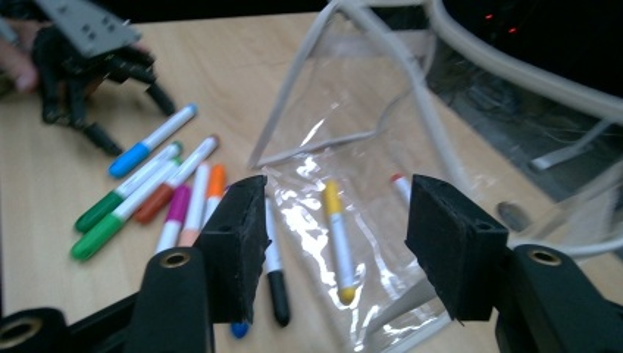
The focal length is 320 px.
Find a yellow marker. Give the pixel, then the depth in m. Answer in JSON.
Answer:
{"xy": [337, 239], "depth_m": 0.330}

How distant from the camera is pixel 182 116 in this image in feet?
1.290

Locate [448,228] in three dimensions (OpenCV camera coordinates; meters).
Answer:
(0.034, 0.013, 0.078)

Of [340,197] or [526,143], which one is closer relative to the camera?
[340,197]

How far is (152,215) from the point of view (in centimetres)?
30.8

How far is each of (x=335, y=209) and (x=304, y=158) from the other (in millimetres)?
88

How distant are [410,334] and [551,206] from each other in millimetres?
304

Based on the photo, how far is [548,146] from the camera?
1.720 meters

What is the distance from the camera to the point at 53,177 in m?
0.322

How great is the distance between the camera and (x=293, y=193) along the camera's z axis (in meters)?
0.369

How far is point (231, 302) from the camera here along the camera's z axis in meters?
0.073

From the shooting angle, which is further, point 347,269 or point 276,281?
point 347,269

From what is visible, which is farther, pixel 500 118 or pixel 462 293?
pixel 500 118

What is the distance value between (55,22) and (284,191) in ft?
0.853

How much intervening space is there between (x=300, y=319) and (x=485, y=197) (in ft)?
0.984

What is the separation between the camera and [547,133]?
5.911 feet

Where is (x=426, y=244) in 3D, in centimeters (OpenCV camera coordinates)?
(3.3, 1.9, 9.0)

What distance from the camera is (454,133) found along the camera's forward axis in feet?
1.660
